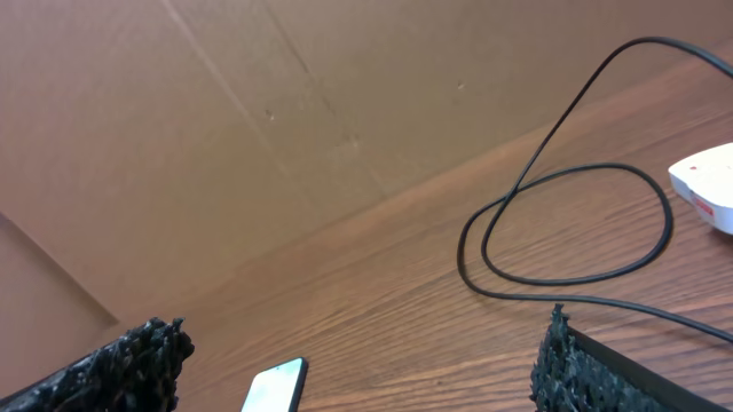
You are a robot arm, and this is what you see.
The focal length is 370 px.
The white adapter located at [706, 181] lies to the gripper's right.
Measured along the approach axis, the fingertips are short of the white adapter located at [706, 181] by 0.167 metres.
